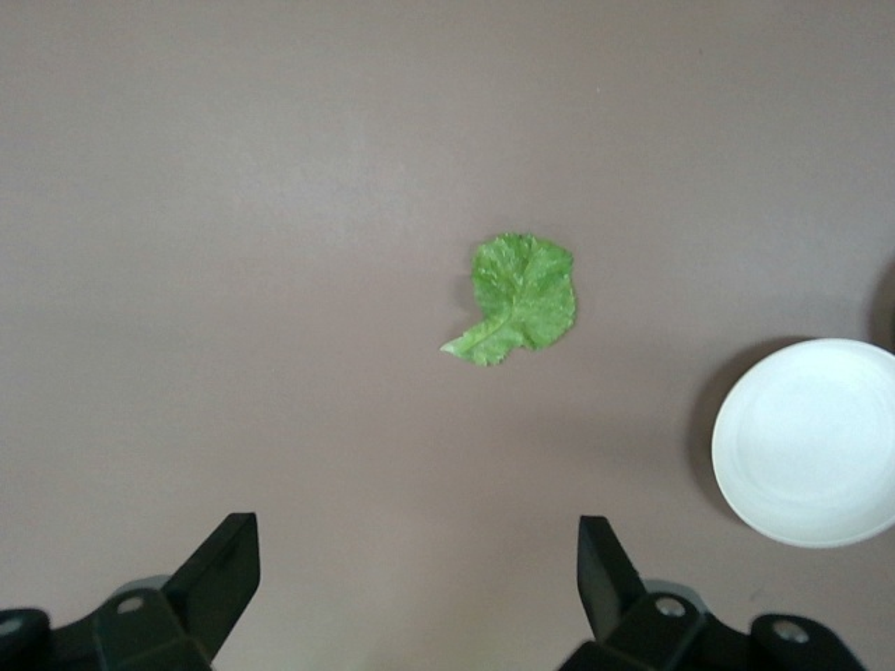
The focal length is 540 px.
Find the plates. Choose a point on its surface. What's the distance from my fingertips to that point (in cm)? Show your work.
Where the fingertips would meet: at (417, 546), depth: about 16.4 cm
Plates: at (814, 443), depth: about 58.2 cm
Ahead = object depth - fingertip depth = 58.2 - 16.4 = 41.8 cm
Right of the fingertips: about 40.3 cm
Down from the fingertips: about 4.9 cm
Straight-line distance = sqrt(ahead^2 + right^2 + down^2) = sqrt(41.8^2 + 40.3^2 + 4.9^2) = 58.3 cm
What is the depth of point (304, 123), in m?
0.592
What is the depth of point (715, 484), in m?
0.609
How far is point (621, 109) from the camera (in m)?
0.560
